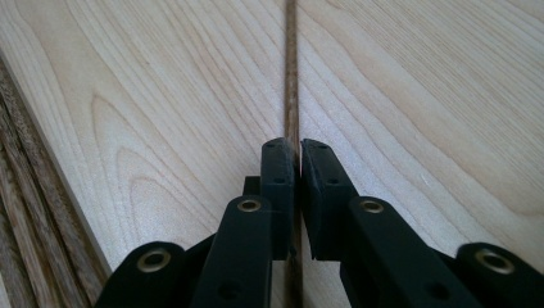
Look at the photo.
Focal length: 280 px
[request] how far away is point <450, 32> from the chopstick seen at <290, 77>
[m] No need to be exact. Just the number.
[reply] 0.09
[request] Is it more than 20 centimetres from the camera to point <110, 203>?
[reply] Nope
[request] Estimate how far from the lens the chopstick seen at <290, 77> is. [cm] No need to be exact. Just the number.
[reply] 13
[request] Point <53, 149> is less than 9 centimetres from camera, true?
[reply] Nope
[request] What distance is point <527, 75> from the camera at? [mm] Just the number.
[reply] 137
